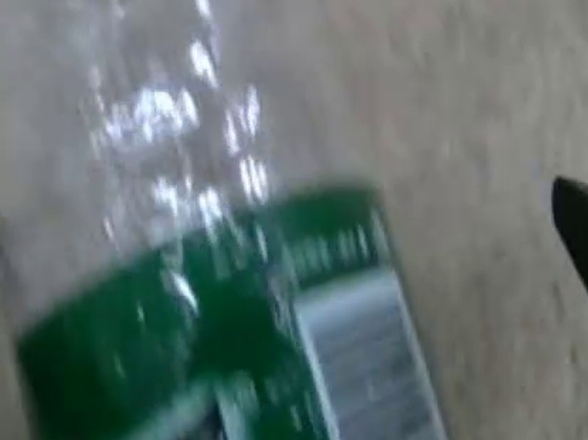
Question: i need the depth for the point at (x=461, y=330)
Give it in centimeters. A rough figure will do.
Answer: 14 centimeters.

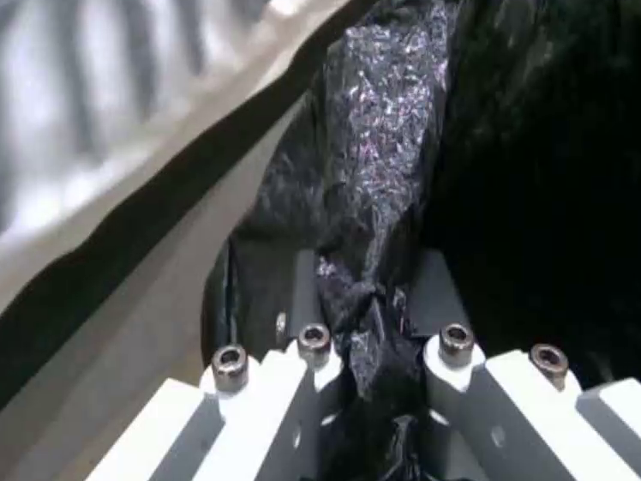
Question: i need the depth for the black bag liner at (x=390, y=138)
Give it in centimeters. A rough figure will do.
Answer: 12 centimeters.

